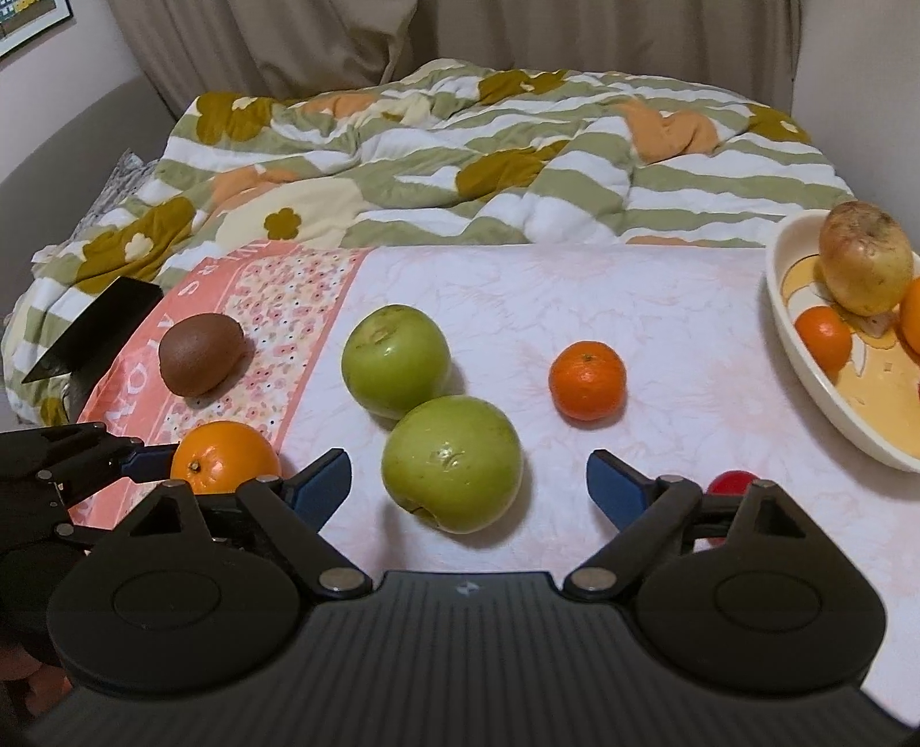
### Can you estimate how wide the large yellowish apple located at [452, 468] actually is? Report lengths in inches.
Approximately 2.0 in

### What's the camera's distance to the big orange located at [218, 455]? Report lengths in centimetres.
Approximately 16.0 cm

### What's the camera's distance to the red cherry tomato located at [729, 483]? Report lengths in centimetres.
Approximately 14.2 cm

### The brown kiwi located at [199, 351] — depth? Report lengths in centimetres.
Approximately 22.5 cm

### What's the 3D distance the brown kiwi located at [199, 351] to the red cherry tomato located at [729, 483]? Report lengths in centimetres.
Approximately 28.3 cm

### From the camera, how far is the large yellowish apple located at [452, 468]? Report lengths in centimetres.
Approximately 14.4 cm

